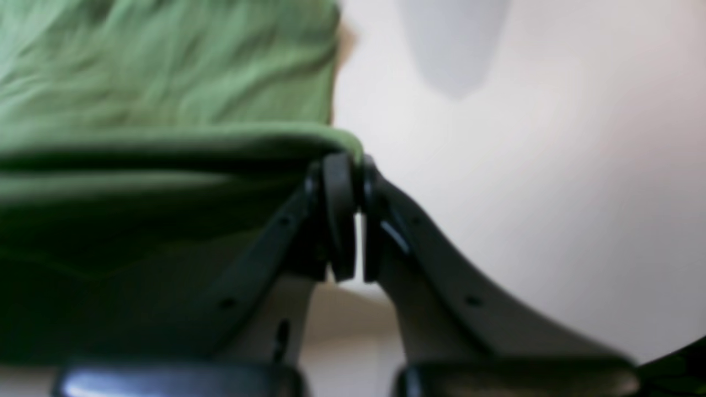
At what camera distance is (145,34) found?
0.672ft

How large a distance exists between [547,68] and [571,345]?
29.3 centimetres

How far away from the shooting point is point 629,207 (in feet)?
0.782

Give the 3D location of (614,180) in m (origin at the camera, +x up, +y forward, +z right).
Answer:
(0.015, 0.244, 0.212)

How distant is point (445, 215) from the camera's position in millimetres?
217

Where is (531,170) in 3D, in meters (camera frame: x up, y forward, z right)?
(0.022, 0.237, 0.139)

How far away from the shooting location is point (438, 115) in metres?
0.239

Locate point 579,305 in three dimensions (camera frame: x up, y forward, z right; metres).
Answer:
(-0.075, 0.211, 0.159)

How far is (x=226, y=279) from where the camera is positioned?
65mm

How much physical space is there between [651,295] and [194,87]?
1.169 ft

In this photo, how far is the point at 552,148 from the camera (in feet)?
0.803

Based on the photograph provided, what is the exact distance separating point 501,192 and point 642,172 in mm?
133

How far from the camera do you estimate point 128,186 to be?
0.552ft

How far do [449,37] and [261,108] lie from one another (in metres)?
0.176

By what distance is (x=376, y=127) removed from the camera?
230 mm

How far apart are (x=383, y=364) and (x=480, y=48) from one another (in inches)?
10.31

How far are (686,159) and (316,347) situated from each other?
34.7cm

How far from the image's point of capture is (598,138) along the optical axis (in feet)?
0.833
